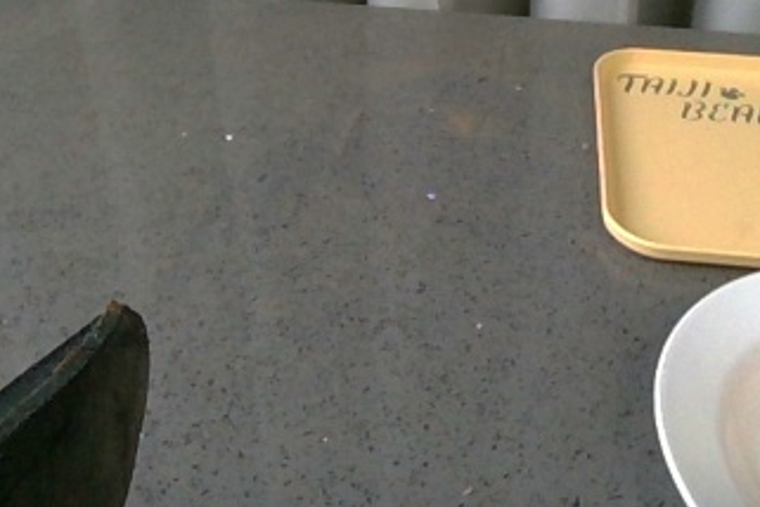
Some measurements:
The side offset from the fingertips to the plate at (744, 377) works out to 12.4cm right.
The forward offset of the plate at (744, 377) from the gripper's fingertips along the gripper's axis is 22.0cm.
